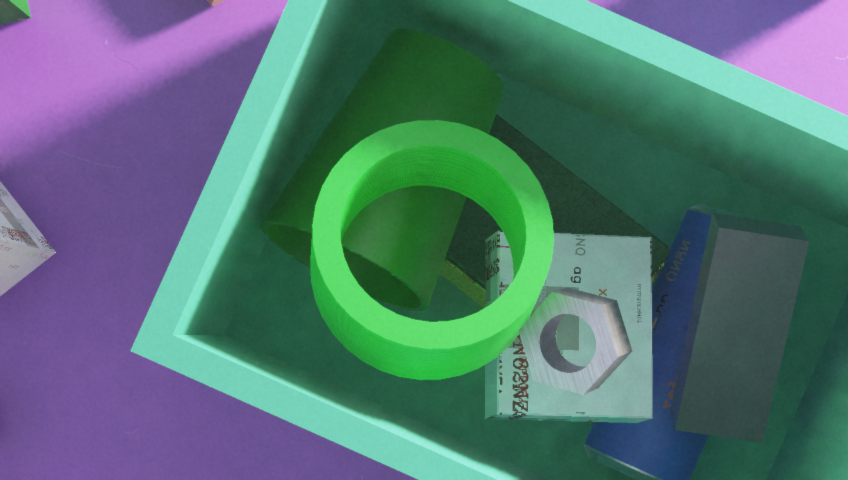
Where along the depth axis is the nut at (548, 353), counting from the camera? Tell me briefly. Looks like 87.9 cm.
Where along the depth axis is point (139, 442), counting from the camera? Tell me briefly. Looks like 104.5 cm.
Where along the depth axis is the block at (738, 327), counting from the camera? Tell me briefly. Looks like 95.4 cm.
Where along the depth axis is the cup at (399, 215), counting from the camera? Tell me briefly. Looks like 91.0 cm.
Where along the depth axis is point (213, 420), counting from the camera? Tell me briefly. Looks like 104.5 cm.
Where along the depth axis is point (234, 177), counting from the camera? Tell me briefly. Looks like 83.0 cm.
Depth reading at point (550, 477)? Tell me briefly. 104.1 cm from the camera.
